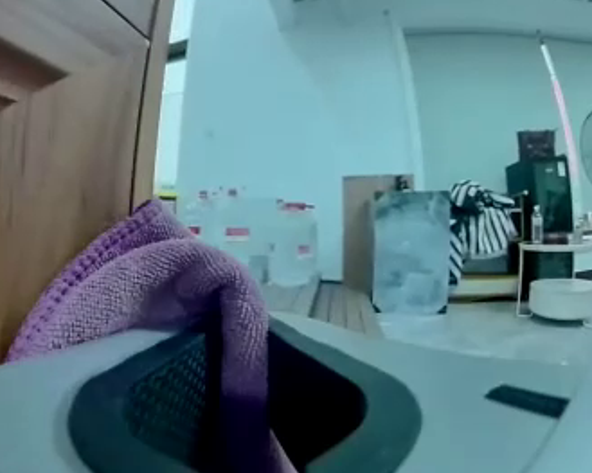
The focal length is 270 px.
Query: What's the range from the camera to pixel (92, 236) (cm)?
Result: 9.0 centimetres
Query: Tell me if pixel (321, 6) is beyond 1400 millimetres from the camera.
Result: yes
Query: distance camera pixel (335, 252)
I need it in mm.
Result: 2444 millimetres
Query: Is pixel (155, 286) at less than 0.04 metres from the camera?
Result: no
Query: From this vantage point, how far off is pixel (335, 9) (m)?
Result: 2.283 metres
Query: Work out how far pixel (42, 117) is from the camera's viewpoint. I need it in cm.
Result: 4.9 centimetres
